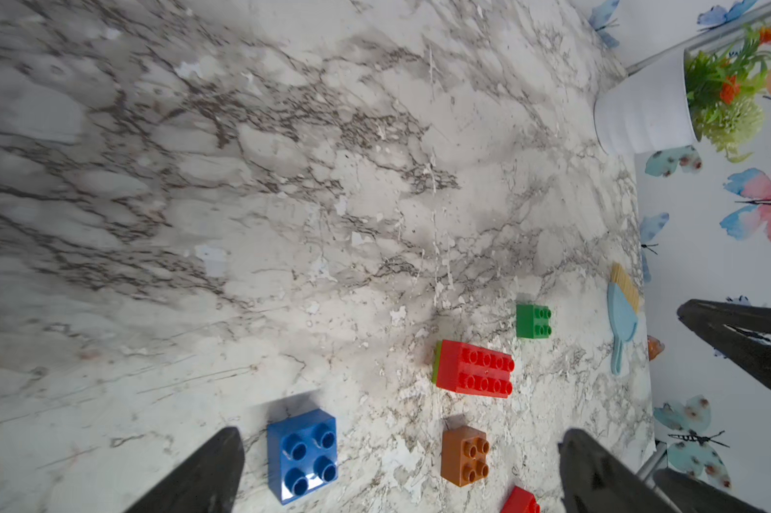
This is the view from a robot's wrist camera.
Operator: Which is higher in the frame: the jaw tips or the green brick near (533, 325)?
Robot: In the frame, the green brick near (533, 325) appears higher than the jaw tips.
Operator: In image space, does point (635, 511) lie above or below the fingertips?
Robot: In the camera image, point (635, 511) is below the fingertips.
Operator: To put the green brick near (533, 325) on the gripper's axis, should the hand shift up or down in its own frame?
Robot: It's down in the gripper's frame.
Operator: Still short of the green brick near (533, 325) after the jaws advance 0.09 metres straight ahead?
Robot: yep
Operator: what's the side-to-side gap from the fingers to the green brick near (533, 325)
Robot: Close to 133 millimetres to the right.
